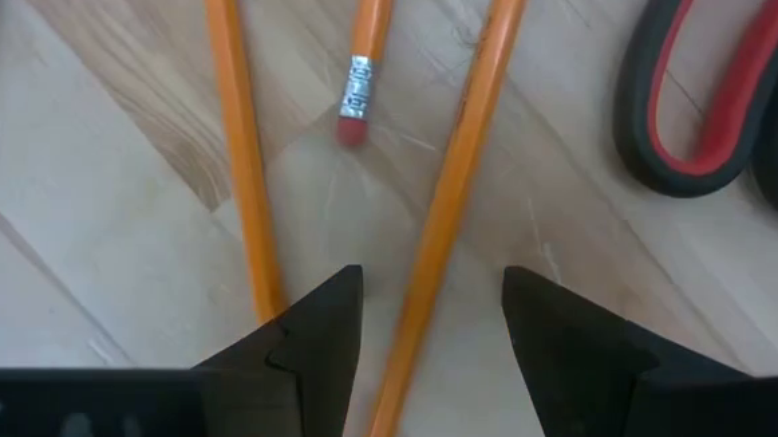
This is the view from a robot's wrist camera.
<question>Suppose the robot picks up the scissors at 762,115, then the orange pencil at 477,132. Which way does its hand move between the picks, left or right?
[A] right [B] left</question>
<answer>B</answer>
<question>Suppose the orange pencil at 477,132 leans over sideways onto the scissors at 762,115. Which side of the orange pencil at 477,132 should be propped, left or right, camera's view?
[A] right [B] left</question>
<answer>A</answer>
